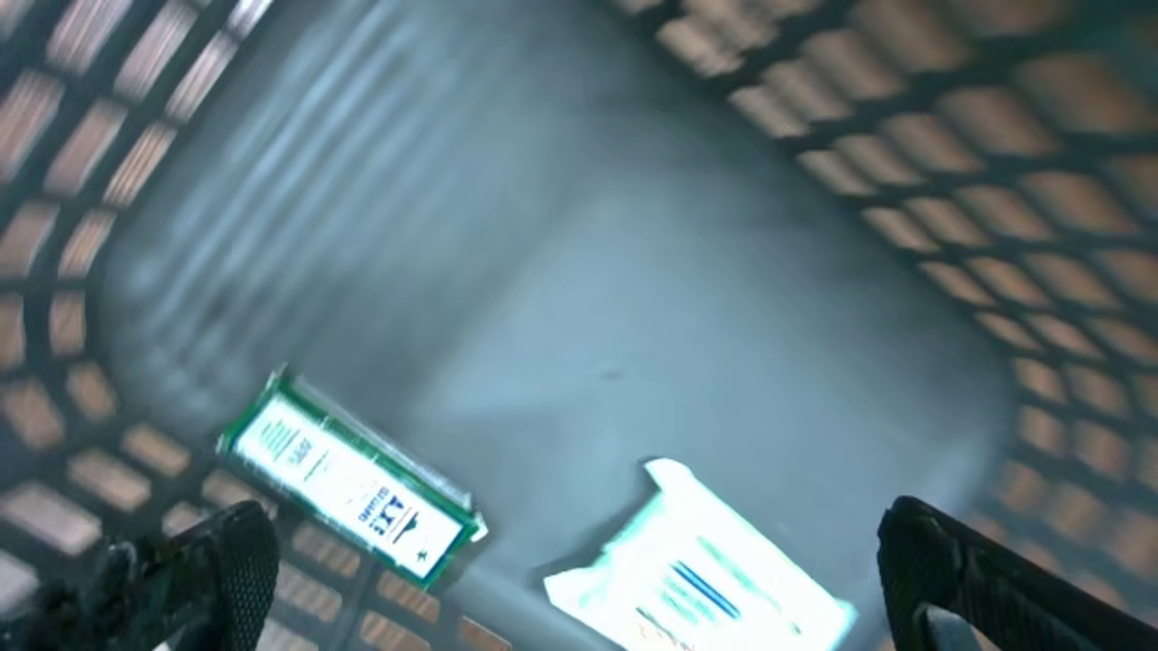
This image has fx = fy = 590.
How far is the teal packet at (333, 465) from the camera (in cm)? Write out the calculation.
Real size ≈ 9.1 cm
Edges: (249, 407), (458, 551)
Size in the image = sqrt((458 - 249)^2 + (551 - 407)^2) = 254 px
Distance = focal length * real size / size in the image = 590 * 9.1 / 254 = 21.1 cm
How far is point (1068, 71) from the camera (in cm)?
13.4
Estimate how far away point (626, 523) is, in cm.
25.6
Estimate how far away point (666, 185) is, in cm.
24.2
